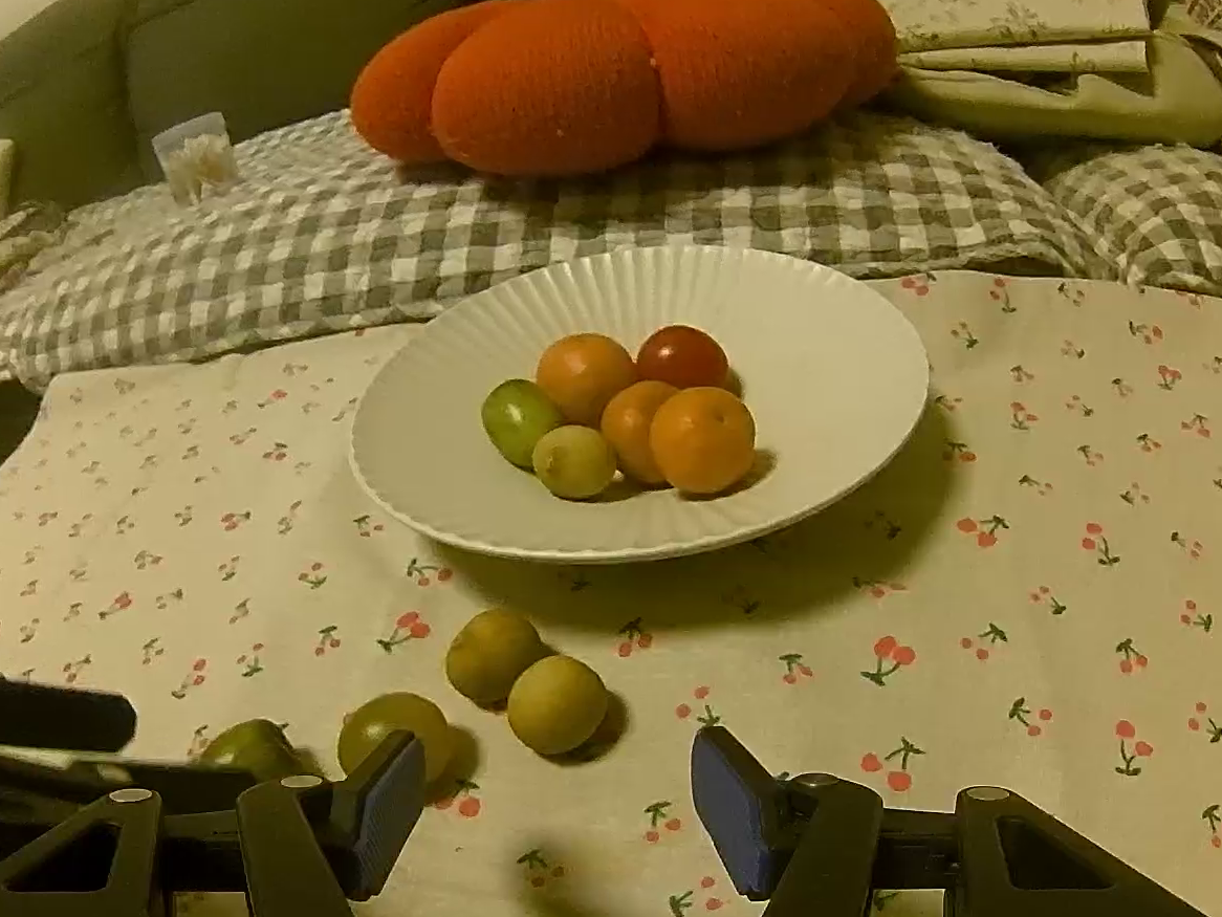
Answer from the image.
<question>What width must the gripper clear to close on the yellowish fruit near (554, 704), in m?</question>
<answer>I'd put it at 0.027 metres.</answer>
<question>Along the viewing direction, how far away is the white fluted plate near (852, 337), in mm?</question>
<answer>I'd estimate 283 millimetres.</answer>
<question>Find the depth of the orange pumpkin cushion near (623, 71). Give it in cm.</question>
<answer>The orange pumpkin cushion near (623, 71) sits about 34.3 centimetres away.</answer>
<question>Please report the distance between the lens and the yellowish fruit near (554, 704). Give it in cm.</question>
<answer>Approximately 20.1 centimetres.</answer>
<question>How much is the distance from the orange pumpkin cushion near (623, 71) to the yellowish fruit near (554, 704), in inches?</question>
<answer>approx 12.7 inches</answer>
